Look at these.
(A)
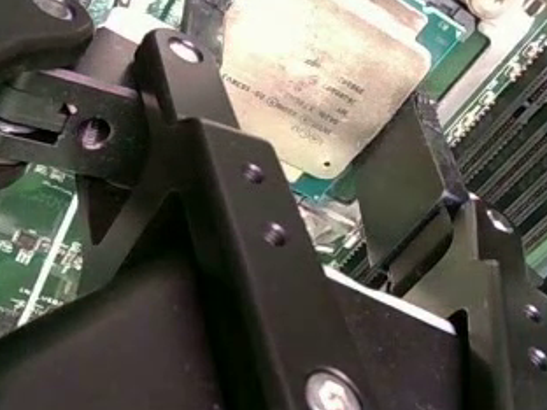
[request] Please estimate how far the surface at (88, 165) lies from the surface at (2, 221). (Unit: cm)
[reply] about 7.8 centimeters
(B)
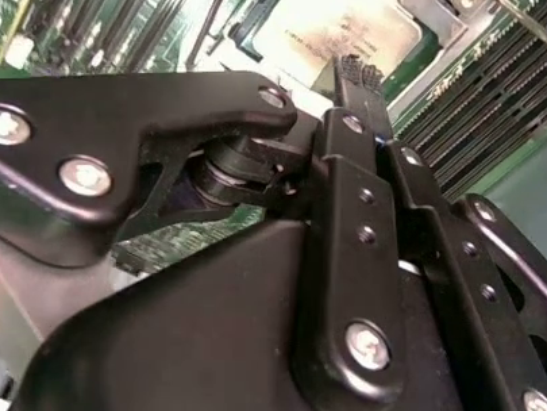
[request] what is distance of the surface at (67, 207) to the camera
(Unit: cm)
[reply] about 7.0 centimeters
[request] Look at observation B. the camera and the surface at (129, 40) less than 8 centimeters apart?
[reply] no
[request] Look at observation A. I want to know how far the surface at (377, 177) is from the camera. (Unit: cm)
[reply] about 15.1 centimeters
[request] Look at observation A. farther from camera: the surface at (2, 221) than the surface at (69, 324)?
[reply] yes
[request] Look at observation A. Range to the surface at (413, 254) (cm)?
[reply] about 12.9 centimeters
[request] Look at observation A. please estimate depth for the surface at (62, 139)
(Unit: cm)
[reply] about 10.7 centimeters
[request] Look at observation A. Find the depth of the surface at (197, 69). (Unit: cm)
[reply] about 11.1 centimeters
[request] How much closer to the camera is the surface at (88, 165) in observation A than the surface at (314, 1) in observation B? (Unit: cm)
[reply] 4.9 centimeters
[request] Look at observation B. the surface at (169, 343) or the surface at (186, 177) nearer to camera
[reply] the surface at (169, 343)
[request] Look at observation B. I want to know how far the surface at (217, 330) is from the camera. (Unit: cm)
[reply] about 6.9 centimeters
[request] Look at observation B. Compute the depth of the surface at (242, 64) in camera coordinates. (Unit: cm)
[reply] about 17.6 centimeters
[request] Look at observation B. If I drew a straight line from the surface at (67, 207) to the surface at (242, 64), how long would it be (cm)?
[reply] about 11.7 centimeters
